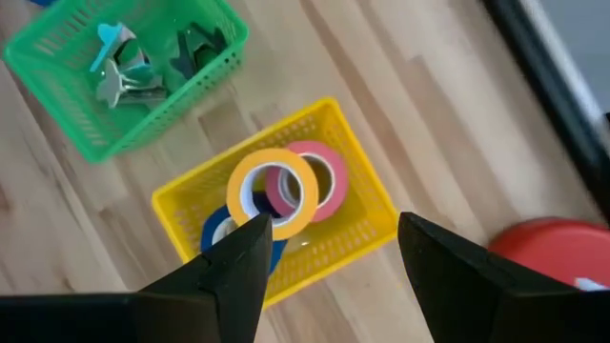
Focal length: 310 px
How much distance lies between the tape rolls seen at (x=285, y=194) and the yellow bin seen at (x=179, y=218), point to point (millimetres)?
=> Estimated: 84 millimetres.
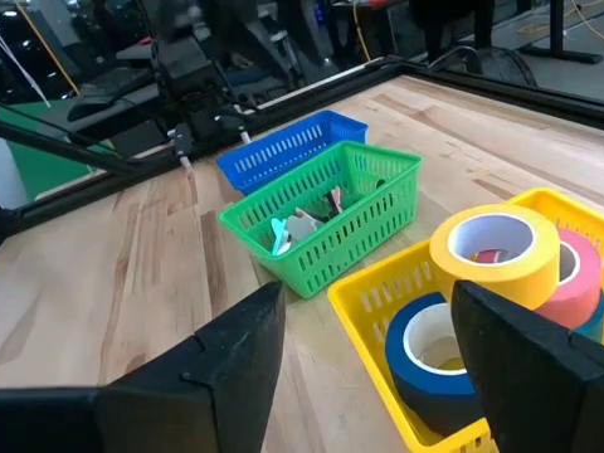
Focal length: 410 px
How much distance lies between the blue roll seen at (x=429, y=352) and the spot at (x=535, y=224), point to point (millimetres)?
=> Estimated: 83 millimetres.
